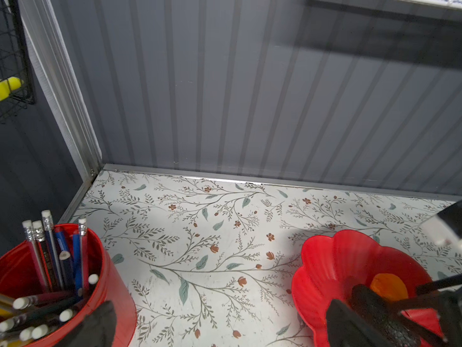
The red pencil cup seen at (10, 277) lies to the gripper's left.
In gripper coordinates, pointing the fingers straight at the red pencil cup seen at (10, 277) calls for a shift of 0.206 m left and 0.079 m down.
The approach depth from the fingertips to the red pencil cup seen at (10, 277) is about 0.093 m.
